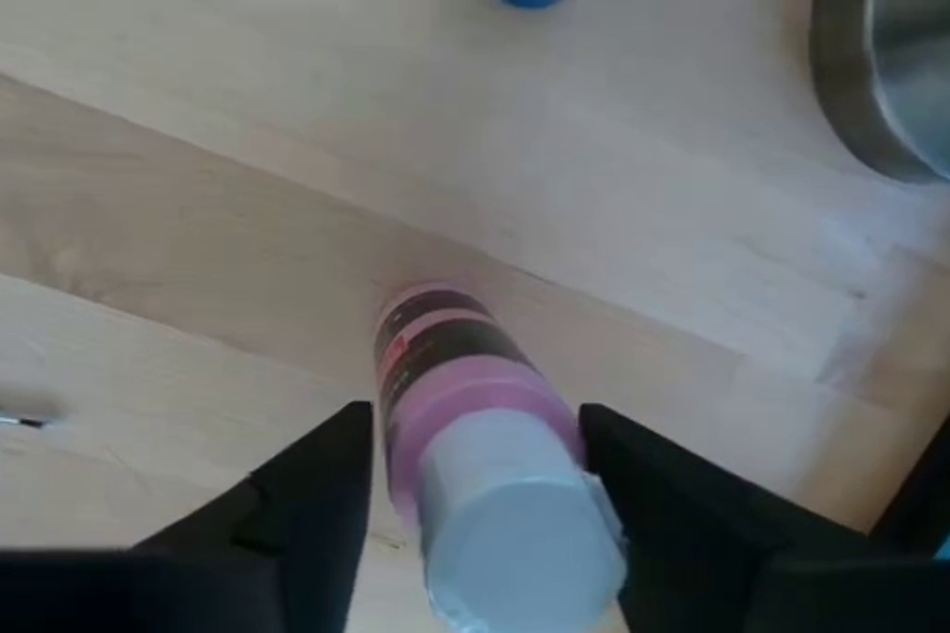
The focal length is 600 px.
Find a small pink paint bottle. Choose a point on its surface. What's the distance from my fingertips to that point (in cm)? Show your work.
Where the fingertips would meet: at (484, 429), depth ~ 10.9 cm
Small pink paint bottle: at (499, 503), depth ~ 7.1 cm
Ahead = object depth - fingertip depth = 7.1 - 10.9 = -3.8 cm
Right of the fingertips ~ -0.2 cm
Down from the fingertips ~ 0.2 cm
Straight-line distance = sqrt(ahead**2 + right**2 + down**2) = sqrt((-3.8)**2 + (-0.2)**2 + 0.2**2) = 3.8 cm
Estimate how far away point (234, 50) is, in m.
0.143
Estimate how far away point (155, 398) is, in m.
0.166
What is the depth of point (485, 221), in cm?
16.1
